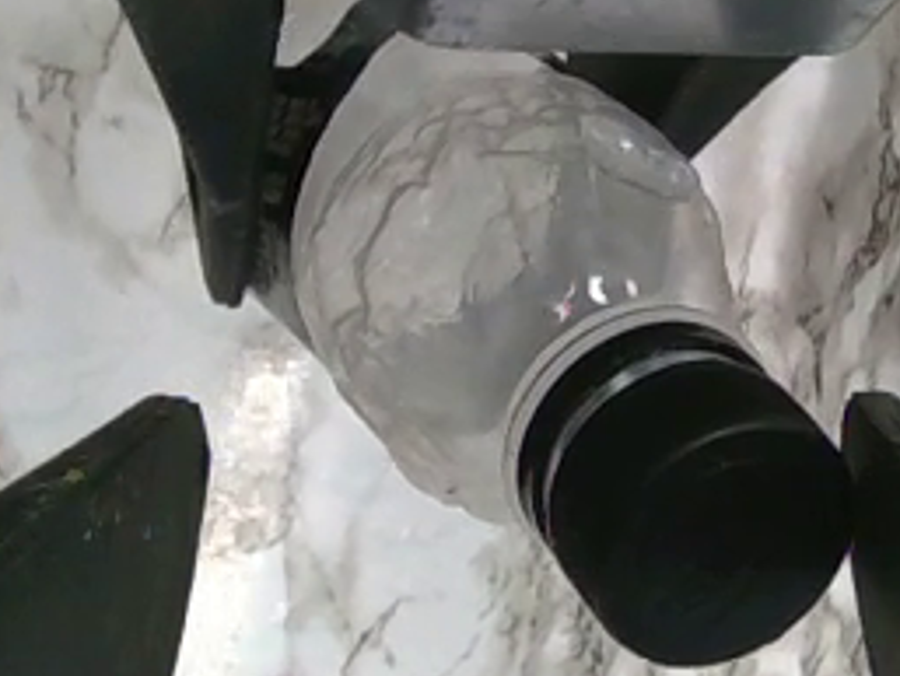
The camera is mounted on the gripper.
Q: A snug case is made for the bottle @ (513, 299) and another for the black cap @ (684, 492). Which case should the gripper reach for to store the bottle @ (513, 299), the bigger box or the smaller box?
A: the bigger box
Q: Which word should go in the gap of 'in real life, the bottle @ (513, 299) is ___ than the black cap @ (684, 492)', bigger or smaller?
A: bigger
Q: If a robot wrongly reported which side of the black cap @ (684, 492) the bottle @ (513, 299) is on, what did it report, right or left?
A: right
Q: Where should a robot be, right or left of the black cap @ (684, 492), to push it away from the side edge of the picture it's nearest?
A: right
